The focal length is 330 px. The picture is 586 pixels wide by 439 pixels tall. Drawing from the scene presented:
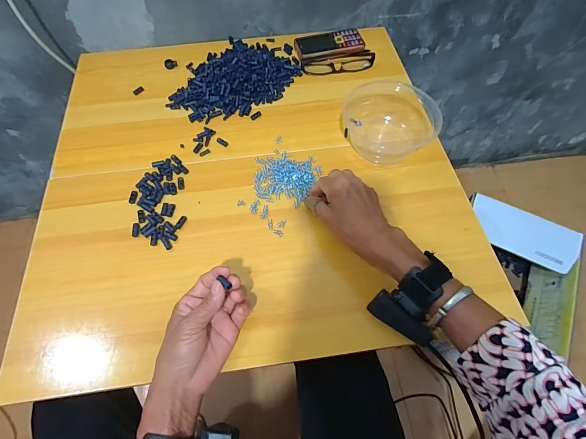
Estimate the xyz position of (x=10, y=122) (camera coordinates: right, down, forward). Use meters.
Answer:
(-0.646, -0.221, 0.738)

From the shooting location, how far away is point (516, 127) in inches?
40.60

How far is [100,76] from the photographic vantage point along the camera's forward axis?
599 millimetres

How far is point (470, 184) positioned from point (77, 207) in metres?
1.08

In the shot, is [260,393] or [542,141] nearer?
[260,393]

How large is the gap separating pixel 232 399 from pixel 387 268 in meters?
0.61

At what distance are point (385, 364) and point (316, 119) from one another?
625mm

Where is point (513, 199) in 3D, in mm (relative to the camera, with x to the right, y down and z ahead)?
(703, -63, 1096)

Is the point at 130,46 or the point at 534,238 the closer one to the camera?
the point at 130,46

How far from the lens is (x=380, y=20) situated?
676 millimetres

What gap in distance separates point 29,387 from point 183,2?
0.63m

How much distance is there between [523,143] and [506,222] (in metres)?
0.41

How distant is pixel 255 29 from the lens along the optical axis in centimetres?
65.1

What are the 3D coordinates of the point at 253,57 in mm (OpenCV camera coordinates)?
(-70, -282, 579)

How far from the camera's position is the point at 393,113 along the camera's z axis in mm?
529

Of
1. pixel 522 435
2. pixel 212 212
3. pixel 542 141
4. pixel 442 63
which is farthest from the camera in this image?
pixel 542 141

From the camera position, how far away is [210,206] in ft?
1.52

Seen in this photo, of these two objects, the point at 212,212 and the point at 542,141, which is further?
the point at 542,141

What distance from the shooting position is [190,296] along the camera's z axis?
1.191ft

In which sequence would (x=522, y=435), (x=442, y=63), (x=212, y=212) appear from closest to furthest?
1. (x=522, y=435)
2. (x=212, y=212)
3. (x=442, y=63)

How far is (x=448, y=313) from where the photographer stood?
1.059 feet

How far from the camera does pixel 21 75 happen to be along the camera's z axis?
2.144 ft

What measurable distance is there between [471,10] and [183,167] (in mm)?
660
